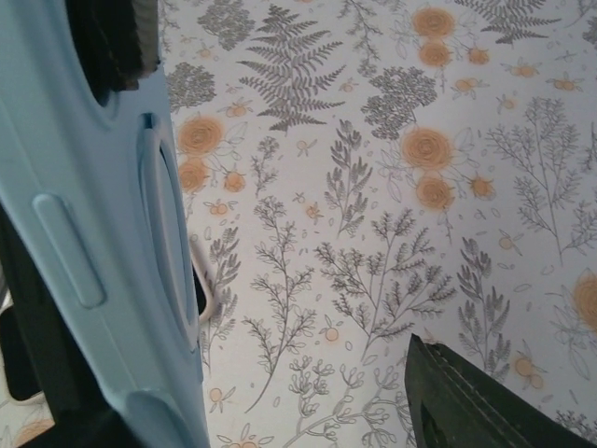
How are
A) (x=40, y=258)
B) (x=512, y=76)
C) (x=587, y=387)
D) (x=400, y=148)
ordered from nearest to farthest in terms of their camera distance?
1. (x=40, y=258)
2. (x=587, y=387)
3. (x=400, y=148)
4. (x=512, y=76)

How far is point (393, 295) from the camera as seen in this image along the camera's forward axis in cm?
29.2

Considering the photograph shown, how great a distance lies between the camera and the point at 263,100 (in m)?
0.364

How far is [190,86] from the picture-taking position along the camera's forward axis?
0.374 meters

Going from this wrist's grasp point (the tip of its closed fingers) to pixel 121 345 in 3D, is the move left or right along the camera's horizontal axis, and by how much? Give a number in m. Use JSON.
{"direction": "left", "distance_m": 0.026}

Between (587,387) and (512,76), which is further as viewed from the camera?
(512,76)

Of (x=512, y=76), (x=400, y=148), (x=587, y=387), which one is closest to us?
(x=587, y=387)

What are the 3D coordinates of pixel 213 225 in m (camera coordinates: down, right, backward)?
(0.001, -0.068, -0.319)

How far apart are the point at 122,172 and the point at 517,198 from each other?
0.327m

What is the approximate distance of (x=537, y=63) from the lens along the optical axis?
368mm

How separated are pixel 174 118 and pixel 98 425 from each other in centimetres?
33.7

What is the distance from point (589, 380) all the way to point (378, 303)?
0.145 meters

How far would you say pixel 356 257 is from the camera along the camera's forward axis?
304 millimetres

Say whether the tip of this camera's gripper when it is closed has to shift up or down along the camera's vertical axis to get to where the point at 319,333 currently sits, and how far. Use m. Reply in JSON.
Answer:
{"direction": "down", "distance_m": 0.043}

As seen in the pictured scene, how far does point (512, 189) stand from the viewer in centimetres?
32.0

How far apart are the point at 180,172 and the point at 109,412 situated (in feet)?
0.964

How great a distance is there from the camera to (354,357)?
0.276m

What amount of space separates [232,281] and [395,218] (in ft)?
0.443

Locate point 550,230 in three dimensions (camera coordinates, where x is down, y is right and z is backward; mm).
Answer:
(5, 192, -306)

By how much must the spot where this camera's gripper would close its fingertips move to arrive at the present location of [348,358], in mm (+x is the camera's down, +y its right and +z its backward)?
(58, 34, -181)

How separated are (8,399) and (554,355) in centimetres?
37.1

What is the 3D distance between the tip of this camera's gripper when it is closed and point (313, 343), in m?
0.193

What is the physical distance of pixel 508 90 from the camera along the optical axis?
1.174ft

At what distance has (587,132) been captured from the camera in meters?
0.338

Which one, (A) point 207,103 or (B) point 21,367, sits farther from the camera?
(A) point 207,103

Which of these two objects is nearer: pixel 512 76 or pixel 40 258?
pixel 40 258

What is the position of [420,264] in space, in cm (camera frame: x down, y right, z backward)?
(3.0, 9.1, -30.0)
